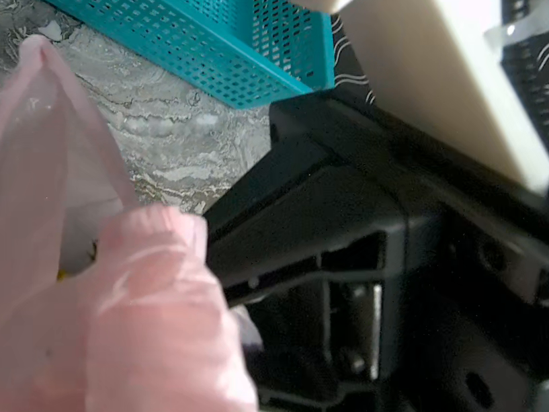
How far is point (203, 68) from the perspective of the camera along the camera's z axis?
42.3 cm

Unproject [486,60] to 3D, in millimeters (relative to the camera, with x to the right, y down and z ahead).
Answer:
(45, -31, 106)

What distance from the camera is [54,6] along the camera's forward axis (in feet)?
1.177

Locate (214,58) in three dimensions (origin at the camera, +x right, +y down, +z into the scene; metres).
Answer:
(-0.058, -0.129, 0.403)

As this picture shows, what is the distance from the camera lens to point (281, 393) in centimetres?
14.2

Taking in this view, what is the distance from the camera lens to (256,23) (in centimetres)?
57.1

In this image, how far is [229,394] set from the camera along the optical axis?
0.276 ft

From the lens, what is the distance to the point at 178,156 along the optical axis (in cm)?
42.7

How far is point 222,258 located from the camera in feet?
0.420

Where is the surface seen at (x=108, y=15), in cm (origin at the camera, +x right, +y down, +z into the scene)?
(-14.4, -15.5, 35.7)

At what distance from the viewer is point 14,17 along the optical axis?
1.080 feet

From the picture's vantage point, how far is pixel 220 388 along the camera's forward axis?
8.4 centimetres
